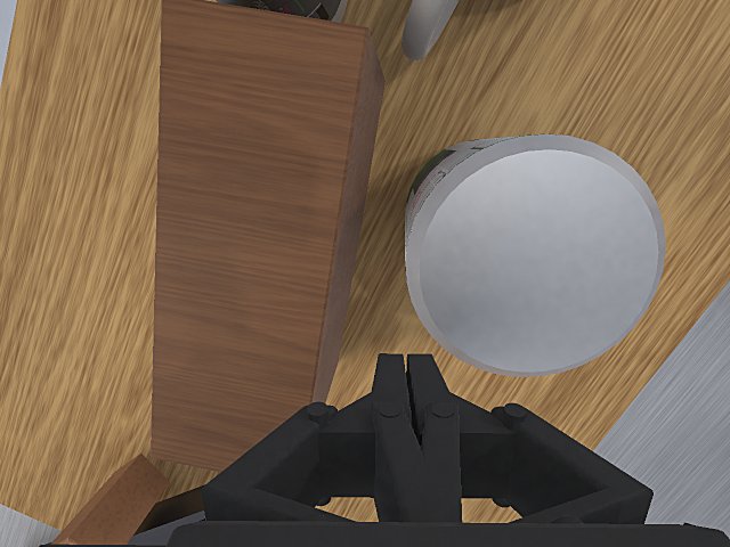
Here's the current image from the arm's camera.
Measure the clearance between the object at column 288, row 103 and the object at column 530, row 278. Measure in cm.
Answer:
2
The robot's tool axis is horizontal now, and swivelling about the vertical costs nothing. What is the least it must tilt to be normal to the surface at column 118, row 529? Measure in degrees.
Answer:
0
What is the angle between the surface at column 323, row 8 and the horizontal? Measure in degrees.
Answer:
90
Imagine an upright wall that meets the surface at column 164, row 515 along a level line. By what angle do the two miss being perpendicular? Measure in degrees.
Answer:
90
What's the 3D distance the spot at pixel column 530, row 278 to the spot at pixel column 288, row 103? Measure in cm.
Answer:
9
